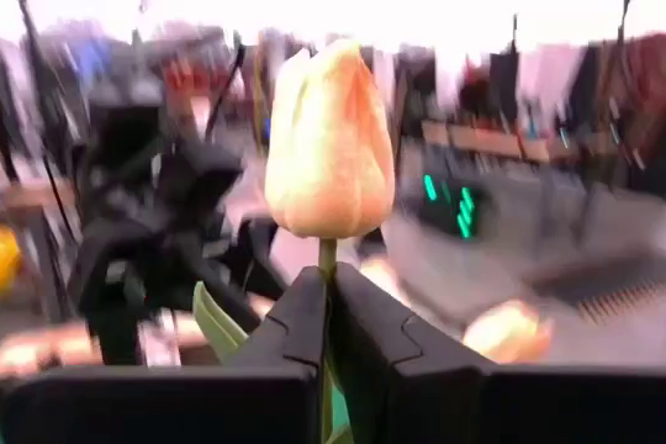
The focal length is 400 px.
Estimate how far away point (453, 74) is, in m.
3.608
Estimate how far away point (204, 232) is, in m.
0.266
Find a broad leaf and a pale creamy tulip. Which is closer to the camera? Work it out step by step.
Broad leaf: pixel (223, 341), depth ~ 13.0 cm
Pale creamy tulip: pixel (329, 176), depth ~ 9.2 cm
Compare the depths: 9.2 < 13.0
Answer: pale creamy tulip
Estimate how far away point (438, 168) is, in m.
3.630
